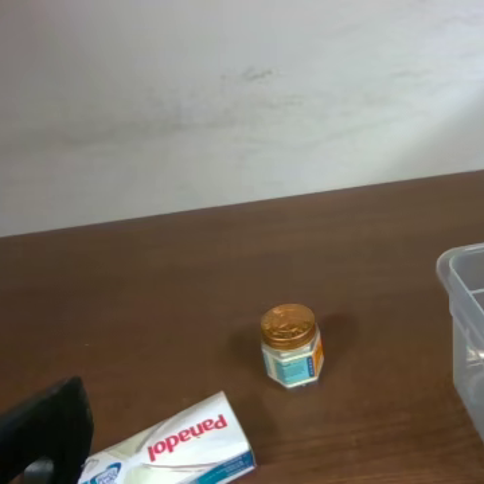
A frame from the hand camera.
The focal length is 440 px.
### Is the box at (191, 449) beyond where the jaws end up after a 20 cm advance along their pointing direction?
no

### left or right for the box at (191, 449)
left

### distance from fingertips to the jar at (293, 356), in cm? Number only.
21.8

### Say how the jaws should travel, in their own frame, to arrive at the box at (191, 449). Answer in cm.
6.6 left / 15.2 down / 10.8 forward

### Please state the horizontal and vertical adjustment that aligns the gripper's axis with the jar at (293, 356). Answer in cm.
0.7 left / 13.5 down

